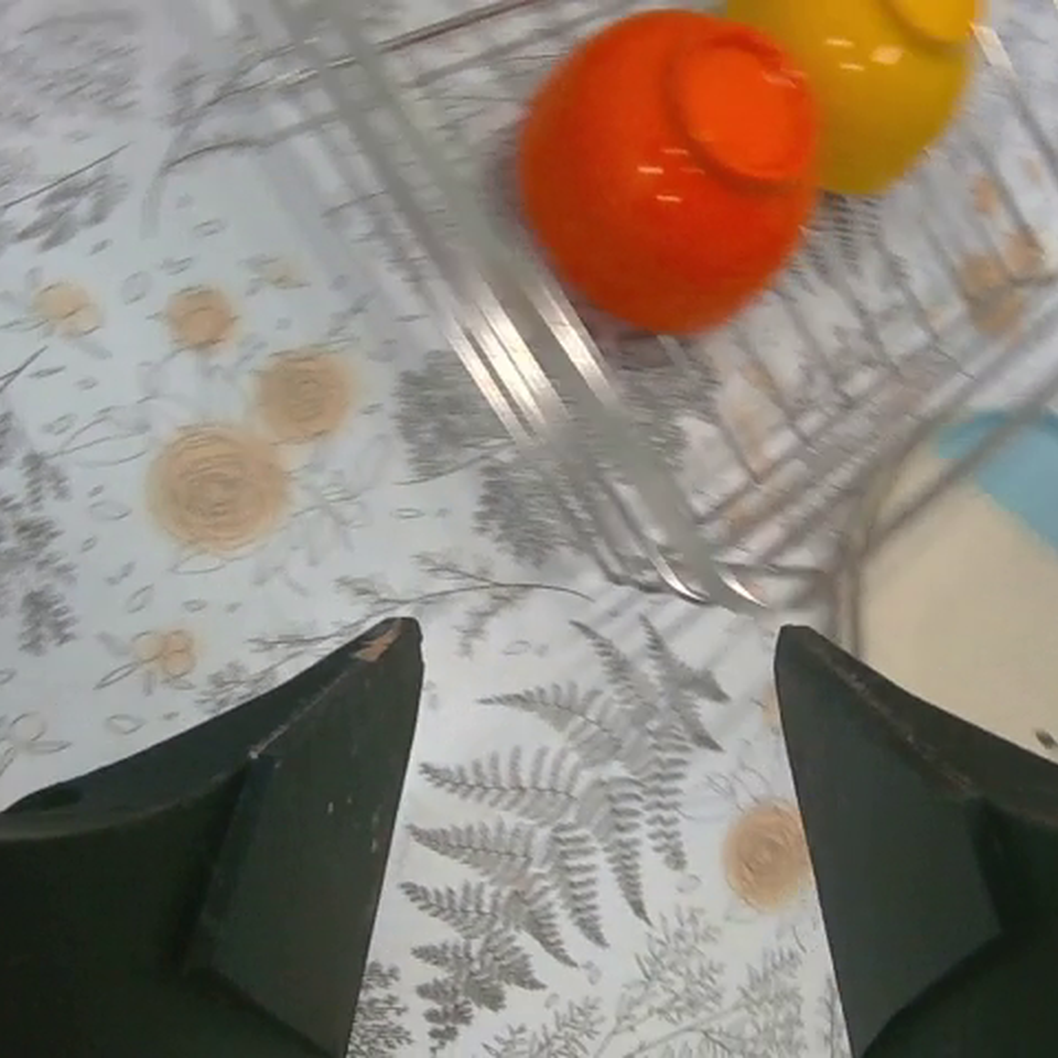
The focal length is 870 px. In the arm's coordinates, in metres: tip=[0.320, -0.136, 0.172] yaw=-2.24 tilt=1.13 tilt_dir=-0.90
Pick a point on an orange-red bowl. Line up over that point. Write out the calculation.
Orange-red bowl: at (668, 144)
Going straight down, the gripper lands at: (403, 673)
Gap right in the image ≈ 0.053 m
Gap up in the image ≈ 0.155 m
Image right, in the arm's axes = (cos(yaw), sin(yaw)) = (cos(-2.24), sin(-2.24)) = (-0.620, -0.784)
Image up, in the arm's axes = (-sin(yaw), cos(yaw)) = (0.784, -0.620)
Move = gap right * image right + gap up * image up = 0.053 * (-0.620, -0.784) + 0.155 * (0.784, -0.620) = (0.089, -0.138) m
Goal = tip + move = (0.320, -0.136) + (0.089, -0.138) = (0.409, -0.274) m
Distance to move = sqrt(0.089^2 + (-0.138)^2) = 0.164 m
Lined up to begin with (within 0.02 m)? 0.164 >= 0.02, so no
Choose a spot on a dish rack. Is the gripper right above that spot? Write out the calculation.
Dish rack: at (966, 287)
Going straight down, the gripper lands at: (403, 673)
Gap right in the image ≈ 0.264 m
Gap up in the image ≈ 0.192 m
Image right, in the arm's axes = (cos(yaw), sin(yaw)) = (cos(-2.24), sin(-2.24)) = (-0.620, -0.784)
Image up, in the arm's axes = (-sin(yaw), cos(yaw)) = (0.784, -0.620)
Move = gap right * image right + gap up * image up = 0.264 * (-0.620, -0.784) + 0.192 * (0.784, -0.620) = (-0.013, -0.326) m
Goal = tip + move = (0.320, -0.136) + (-0.013, -0.326) = (0.307, -0.462) m
Distance to move = sqrt((-0.013)^2 + (-0.326)^2) = 0.326 m
Lined up (within 0.02 m)? 0.326 >= 0.02, so no
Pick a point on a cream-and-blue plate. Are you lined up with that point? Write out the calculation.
Cream-and-blue plate: at (1026, 607)
Going straight down, the gripper lands at: (403, 673)
Gap right in the image ≈ 0.272 m
Gap up in the image ≈ 0.034 m
Image right, in the arm's axes = (cos(yaw), sin(yaw)) = (cos(-2.24), sin(-2.24)) = (-0.620, -0.784)
Image up, in the arm's axes = (-sin(yaw), cos(yaw)) = (0.784, -0.620)
Move = gap right * image right + gap up * image up = 0.272 * (-0.620, -0.784) + 0.034 * (0.784, -0.620) = (-0.142, -0.234) m
Goal = tip + move = (0.320, -0.136) + (-0.142, -0.234) = (0.178, -0.370) m
Distance to move = sqrt((-0.142)^2 + (-0.234)^2) = 0.274 m
Lined up (within 0.02 m)? 0.274 >= 0.02, so no
